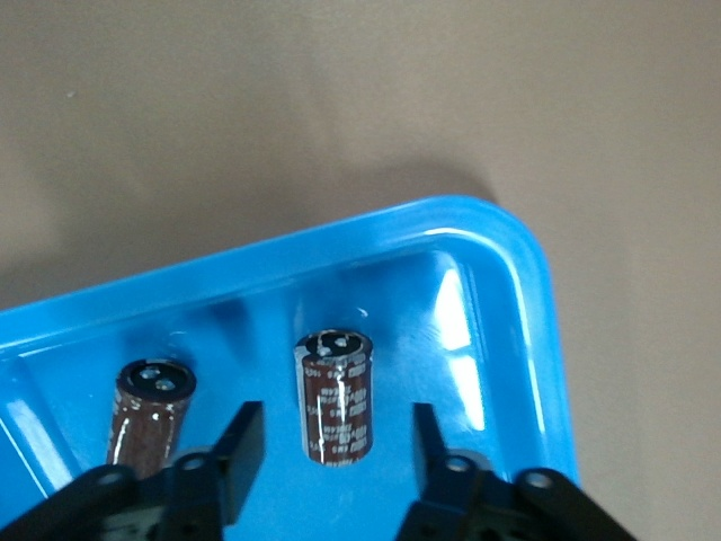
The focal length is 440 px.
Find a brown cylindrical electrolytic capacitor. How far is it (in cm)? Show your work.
Position in the image: (335, 395)
Endpoints: (332, 329), (334, 465)
Span in the image = √((334 − 332)² + (465 − 329)²) = 136 px
Physical span ≈ 5.2 cm
Depth = focal length × physical span ÷ span in the image = 440 × 5.2 ÷ 136 = 16.8 cm
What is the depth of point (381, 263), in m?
0.171
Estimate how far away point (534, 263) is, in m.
0.143
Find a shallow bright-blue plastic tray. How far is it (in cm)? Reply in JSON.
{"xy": [530, 338], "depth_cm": 15.2}
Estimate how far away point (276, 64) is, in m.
0.155
